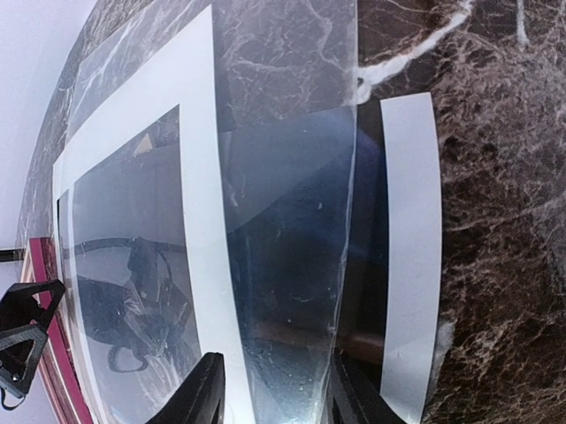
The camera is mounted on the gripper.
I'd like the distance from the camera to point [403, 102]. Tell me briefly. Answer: 8 centimeters from the camera.
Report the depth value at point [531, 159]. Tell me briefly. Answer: About 6 centimeters.
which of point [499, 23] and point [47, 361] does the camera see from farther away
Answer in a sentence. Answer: Point [47, 361] lies farther out.
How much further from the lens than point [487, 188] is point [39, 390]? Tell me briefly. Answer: 50 centimeters, approximately.
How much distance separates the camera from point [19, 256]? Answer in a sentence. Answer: That's 57 centimeters.
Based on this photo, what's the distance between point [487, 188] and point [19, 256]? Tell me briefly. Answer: Roughly 88 centimeters.
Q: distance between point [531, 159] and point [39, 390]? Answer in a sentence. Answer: That's roughly 104 centimeters.
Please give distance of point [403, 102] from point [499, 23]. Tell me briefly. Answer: roughly 4 centimeters
